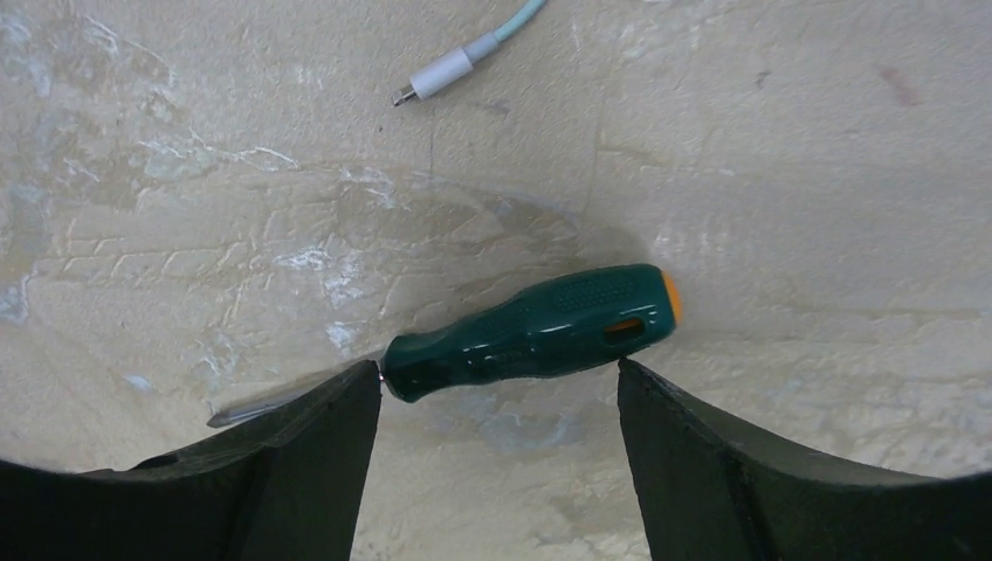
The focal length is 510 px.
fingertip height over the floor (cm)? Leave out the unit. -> 2.0
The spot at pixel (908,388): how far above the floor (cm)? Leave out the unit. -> 0.0
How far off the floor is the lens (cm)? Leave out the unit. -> 14.5
